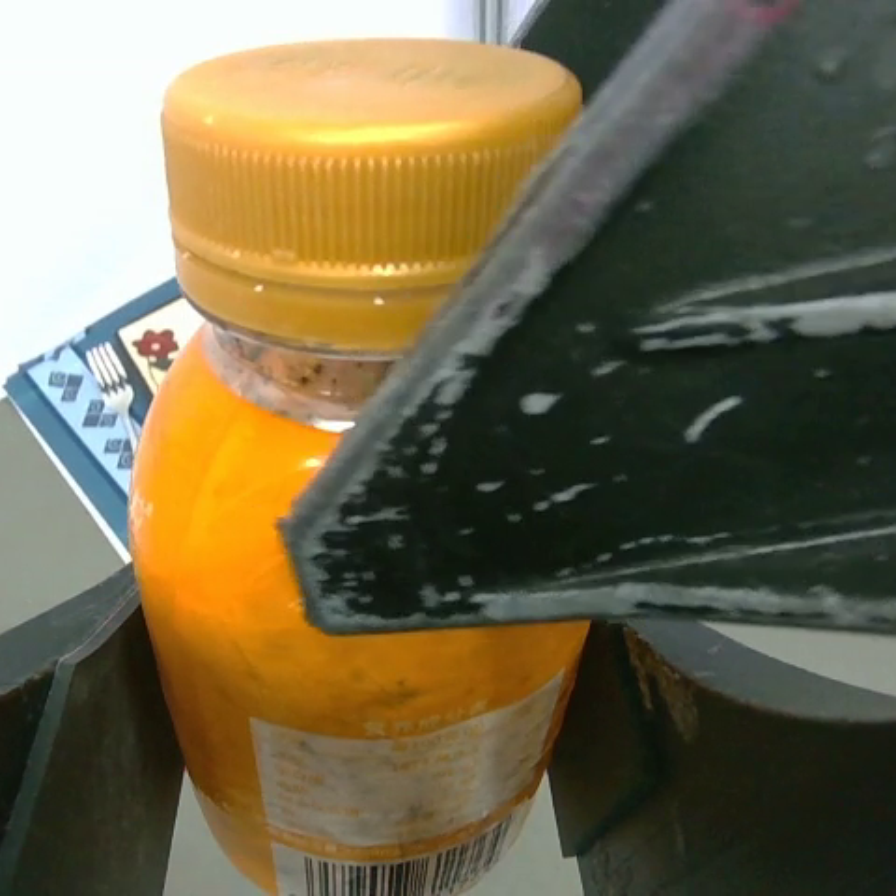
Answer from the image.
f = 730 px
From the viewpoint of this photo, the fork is 26.3 inches away.
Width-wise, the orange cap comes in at 1.2 inches.
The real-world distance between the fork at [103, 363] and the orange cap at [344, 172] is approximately 26.0 inches.
